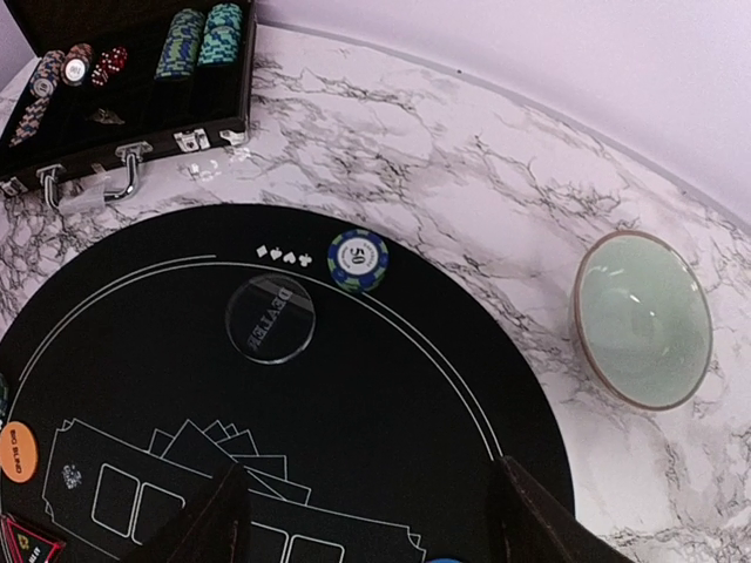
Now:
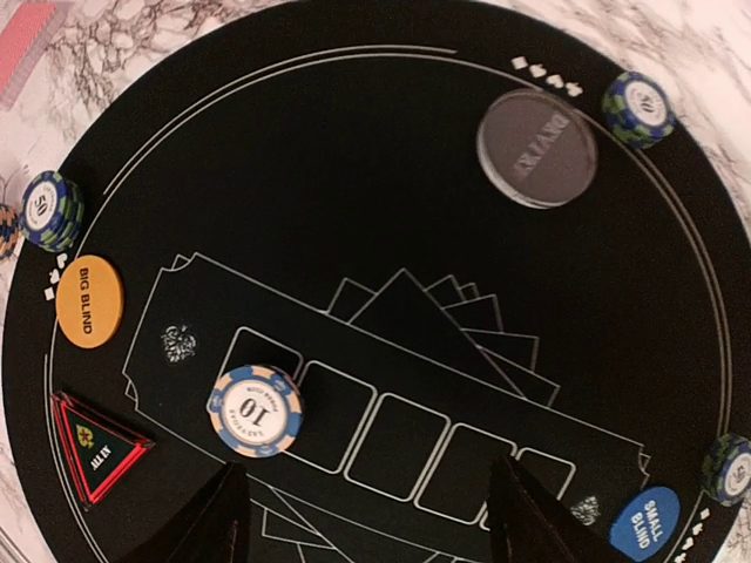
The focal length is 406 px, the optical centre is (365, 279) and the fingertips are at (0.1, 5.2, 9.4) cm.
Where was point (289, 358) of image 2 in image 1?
[132, 482]
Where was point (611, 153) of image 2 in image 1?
[335, 304]
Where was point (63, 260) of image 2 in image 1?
[1, 424]
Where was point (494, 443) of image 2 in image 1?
[269, 533]
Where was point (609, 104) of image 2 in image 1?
[329, 266]
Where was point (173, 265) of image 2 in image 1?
[62, 427]
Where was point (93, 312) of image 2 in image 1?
[21, 458]
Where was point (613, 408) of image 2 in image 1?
[361, 501]
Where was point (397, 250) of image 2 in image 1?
[183, 407]
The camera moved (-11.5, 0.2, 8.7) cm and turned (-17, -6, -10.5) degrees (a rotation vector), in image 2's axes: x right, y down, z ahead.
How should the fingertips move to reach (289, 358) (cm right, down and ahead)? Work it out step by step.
Match in image 1: (132, 482)
Lens distortion: too large to triangulate
Depth by eye ≈ 17.6 cm
Right of the camera = (x − centre x) × depth / focal length = (289 − 365) × 17.6 / 406 = -3.3 cm
Down from the camera = (y − centre y) × depth / focal length = (358 − 279) × 17.6 / 406 = 3.4 cm
Offset = (right, down, depth) − fingertips = (-3.3, 3.4, 17.6) − (0.1, 5.2, 9.4) = (-3.4, -1.8, 8.2) cm
Is that point where the fingertips would close? no
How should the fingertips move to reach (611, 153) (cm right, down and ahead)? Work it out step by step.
Match in image 1: (335, 304)
Lens distortion: too large to triangulate
Depth by eye ≈ 17.9 cm
Right of the camera ≈ 12.9 cm
Down from the camera ≈ -6.6 cm
Offset = (right, down, depth) − fingertips = (12.9, -6.6, 17.9) − (0.1, 5.2, 9.4) = (12.8, -11.8, 8.5) cm
Is that point where the fingertips would close? no
